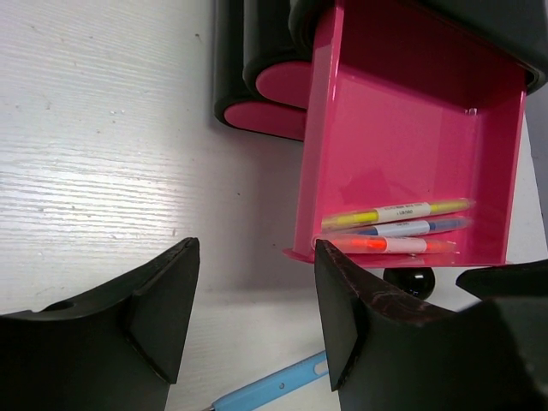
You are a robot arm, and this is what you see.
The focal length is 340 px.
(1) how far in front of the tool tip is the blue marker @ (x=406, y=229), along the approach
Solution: 1.8 inches
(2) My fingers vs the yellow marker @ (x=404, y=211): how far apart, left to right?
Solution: right 3.7 inches
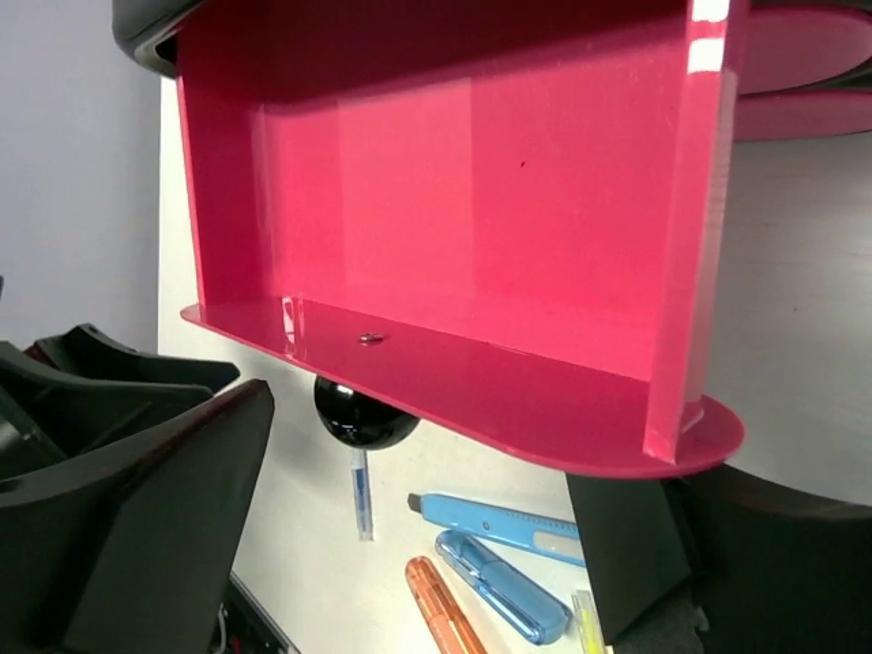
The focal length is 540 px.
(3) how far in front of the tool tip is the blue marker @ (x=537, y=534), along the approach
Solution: 0.4 inches
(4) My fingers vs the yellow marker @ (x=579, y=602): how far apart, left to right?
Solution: right 3.1 inches
